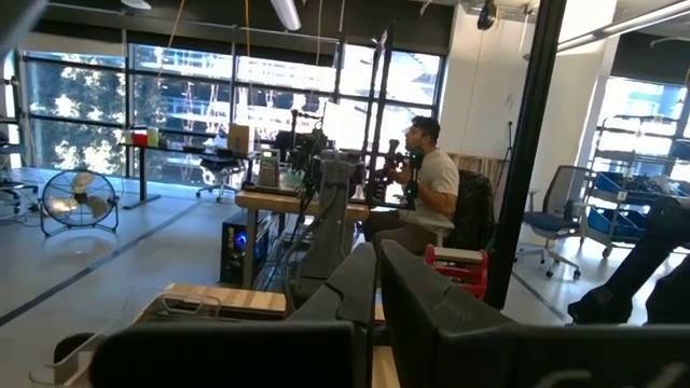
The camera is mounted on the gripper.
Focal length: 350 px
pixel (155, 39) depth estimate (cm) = 428.4
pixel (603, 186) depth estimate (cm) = 370.9
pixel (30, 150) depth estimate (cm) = 434.2
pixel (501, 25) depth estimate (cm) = 406.9
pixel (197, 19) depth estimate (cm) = 424.1
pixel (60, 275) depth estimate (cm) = 247.7
